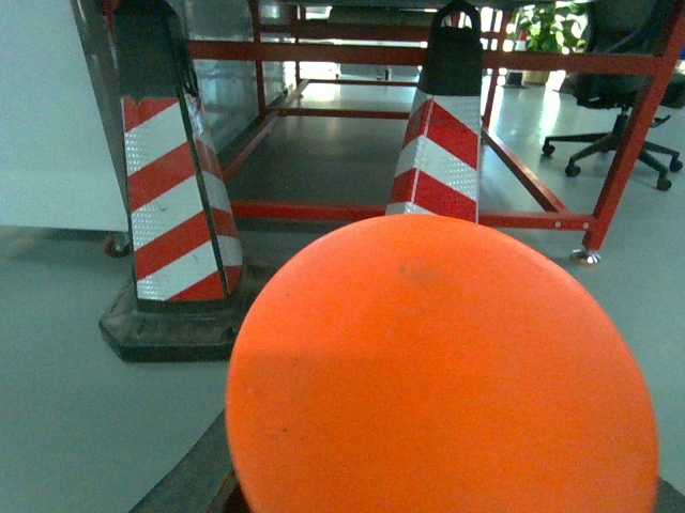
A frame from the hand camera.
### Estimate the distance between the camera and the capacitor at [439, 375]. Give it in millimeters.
67

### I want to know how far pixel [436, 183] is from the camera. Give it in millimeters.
852

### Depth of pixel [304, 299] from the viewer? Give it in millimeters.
77

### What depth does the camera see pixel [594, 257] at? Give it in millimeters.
1301

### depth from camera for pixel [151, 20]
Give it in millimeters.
703

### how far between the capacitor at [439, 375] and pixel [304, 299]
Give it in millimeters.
27

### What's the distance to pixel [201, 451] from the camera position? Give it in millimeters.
77

